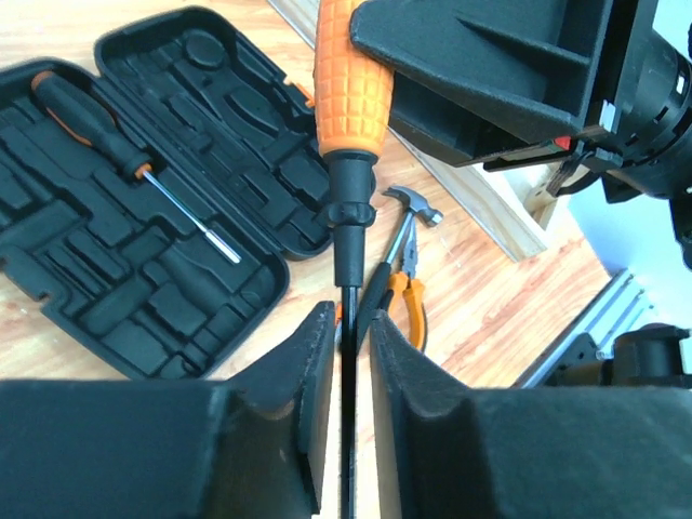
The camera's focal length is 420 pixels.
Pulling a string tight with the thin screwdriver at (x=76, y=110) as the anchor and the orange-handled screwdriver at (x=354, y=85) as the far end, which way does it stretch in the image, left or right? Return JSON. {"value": "right"}
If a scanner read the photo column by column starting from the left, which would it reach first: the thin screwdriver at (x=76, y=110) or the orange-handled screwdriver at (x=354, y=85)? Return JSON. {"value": "the thin screwdriver"}
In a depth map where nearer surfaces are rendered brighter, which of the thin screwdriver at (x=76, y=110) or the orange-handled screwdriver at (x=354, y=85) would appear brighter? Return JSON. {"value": "the orange-handled screwdriver"}
